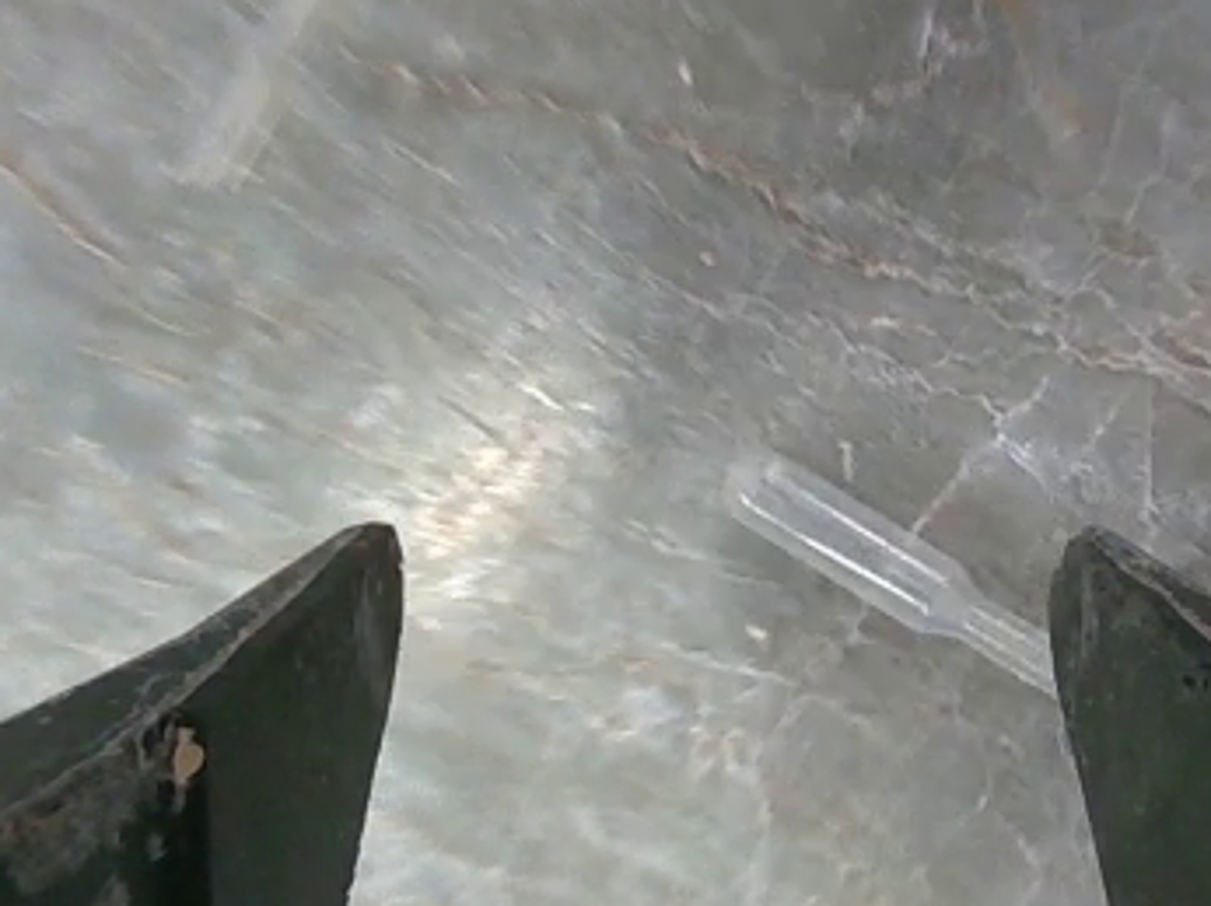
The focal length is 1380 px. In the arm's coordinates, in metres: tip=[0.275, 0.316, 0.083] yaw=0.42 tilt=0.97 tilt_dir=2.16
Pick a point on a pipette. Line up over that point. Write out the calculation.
Pipette: at (922, 585)
Where the gripper would land: (817, 535)
Gap right in the picture ≈ 0.016 m
Gap up in the picture ≈ -0.007 m
Picture right, in the arm's axes = (cos(yaw), sin(yaw)) = (cos(0.42), sin(0.42)) = (0.913, 0.408)
Picture up, in the arm's axes = (-sin(yaw), cos(yaw)) = (-0.408, 0.913)
Move = gap right × picture right + gap up × picture up = 0.016 × (0.913, 0.408) + (-0.007) × (-0.408, 0.913) = (0.017, 0.000) m
Goal = tip + move = (0.275, 0.316) + (0.017, 0.000) = (0.292, 0.316) m
Distance to move = √(0.017² + 0.000²) = 0.017 m
Lined up already (within 0.02 m)? 0.017 < 0.02, so yes
